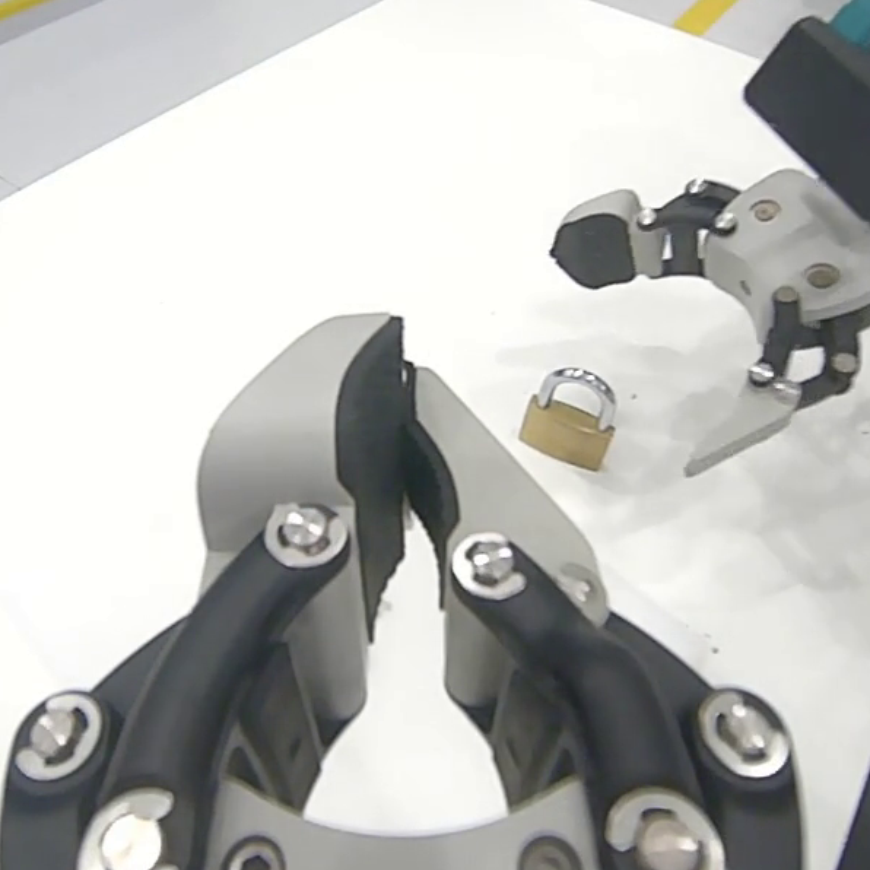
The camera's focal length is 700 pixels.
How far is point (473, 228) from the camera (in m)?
0.48
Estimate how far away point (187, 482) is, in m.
0.35
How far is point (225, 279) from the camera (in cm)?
43.9
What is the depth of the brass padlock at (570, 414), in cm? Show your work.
Physical size ≈ 4.2 cm
Endpoints: (530, 401), (612, 428)
Size in the image = sqrt((612 - 530)^2 + (428 - 401)^2) = 86 px
Distance = focal length * physical size / size in the image = 700 * 4.2 / 86 = 34.2 cm
